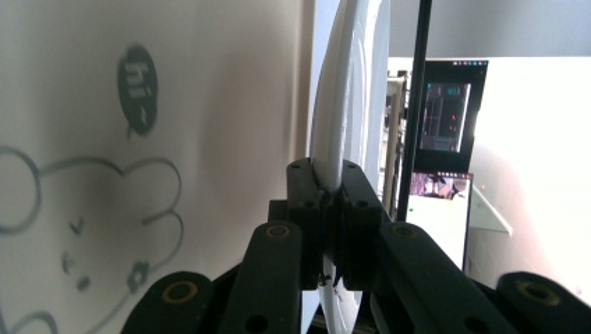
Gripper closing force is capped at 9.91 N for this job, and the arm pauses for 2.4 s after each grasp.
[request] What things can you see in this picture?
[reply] A black gripper, a thin white object between its jaws, a pale surface with a cartoon drawing, and two screens are in view.
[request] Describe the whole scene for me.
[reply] A black gripper points into the view with its jaws around a thin, shiny white object. On the left is a pale surface with a grey cartoon animal face and a speech bubble, turned sideways. On the right, in the background, are two lit screens near a white wall.
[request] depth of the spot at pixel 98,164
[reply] Somewhere near 10.1 cm.
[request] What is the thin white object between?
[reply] The jaws of the black gripper.
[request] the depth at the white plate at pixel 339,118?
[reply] Looks like 9.1 cm.
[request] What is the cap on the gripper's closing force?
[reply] The closing force is capped at 9.91 N.
